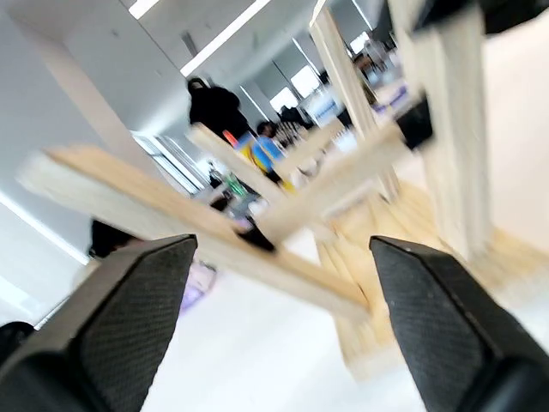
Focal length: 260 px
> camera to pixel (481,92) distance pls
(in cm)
11.3 cm
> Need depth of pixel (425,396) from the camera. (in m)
0.069 m
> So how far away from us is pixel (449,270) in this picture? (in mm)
63 mm
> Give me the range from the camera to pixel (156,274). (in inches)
2.8 in
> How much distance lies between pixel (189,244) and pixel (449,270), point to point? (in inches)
3.1 in
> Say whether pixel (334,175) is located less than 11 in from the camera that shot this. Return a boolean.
True
